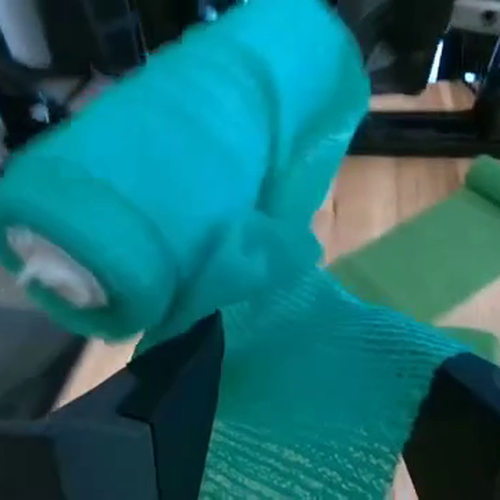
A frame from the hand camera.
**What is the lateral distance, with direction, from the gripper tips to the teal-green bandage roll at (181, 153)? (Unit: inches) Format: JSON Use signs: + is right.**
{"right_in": -1.0}

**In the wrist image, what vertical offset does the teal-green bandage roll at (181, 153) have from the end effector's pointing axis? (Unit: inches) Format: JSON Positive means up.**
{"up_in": 1.7}

